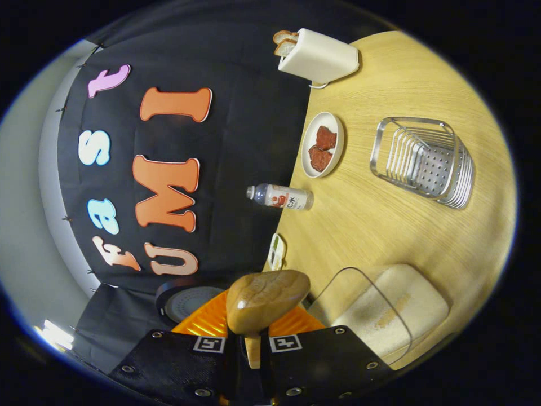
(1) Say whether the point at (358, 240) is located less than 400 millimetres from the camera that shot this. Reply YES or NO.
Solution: YES
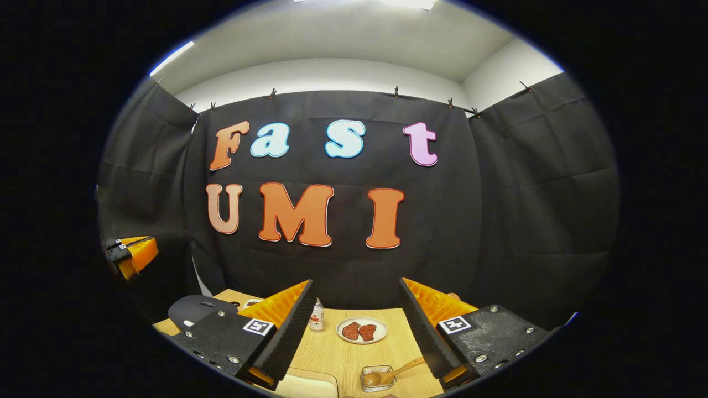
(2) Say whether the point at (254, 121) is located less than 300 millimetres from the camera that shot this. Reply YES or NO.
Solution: NO
